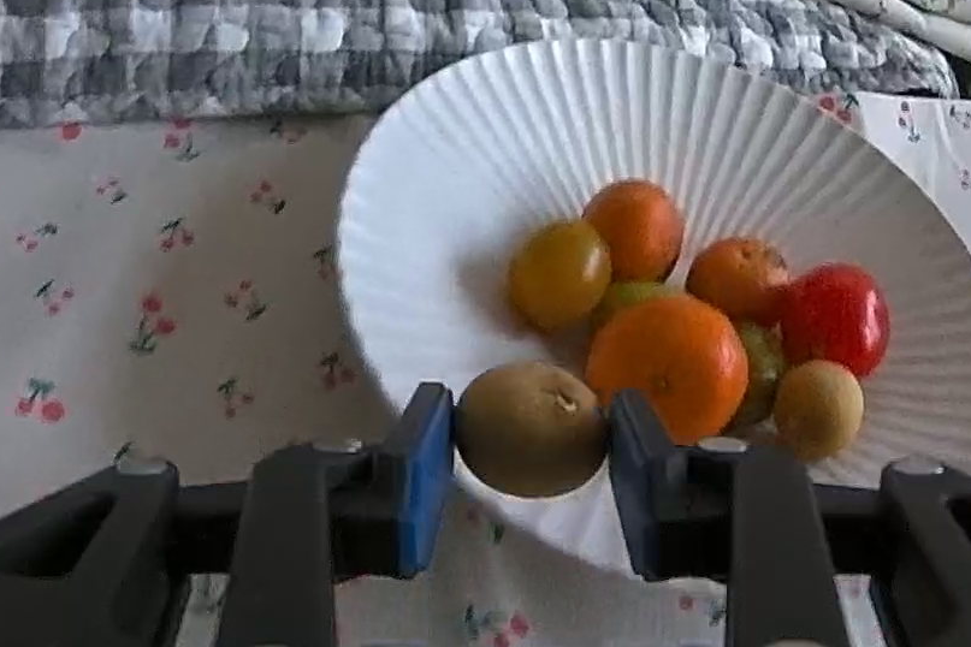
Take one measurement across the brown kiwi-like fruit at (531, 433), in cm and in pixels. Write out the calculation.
Actual size ~ 2.2 cm
Opposite edges: (531, 362), (531, 498)
Size in pixels = 498 - 362 = 136 px
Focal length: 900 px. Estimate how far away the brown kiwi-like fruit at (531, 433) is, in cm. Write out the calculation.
Depth = focal length * actual size / size in pixels = 900 * 2.2 / 136 = 14.6 cm
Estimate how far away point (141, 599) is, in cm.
7.2
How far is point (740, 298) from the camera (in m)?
0.269
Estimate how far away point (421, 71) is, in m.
0.324
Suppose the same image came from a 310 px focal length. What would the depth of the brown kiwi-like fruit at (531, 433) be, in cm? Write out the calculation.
Depth = focal length * actual size / size in pixels = 310 * 2.2 / 136 = 5.0 cm
